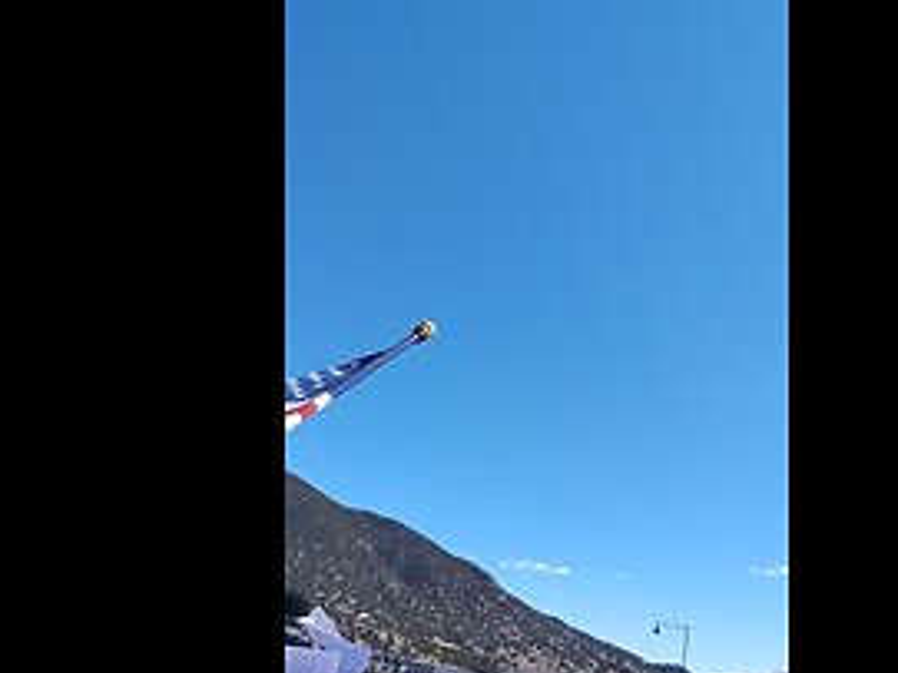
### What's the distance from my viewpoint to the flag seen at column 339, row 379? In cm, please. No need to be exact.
408

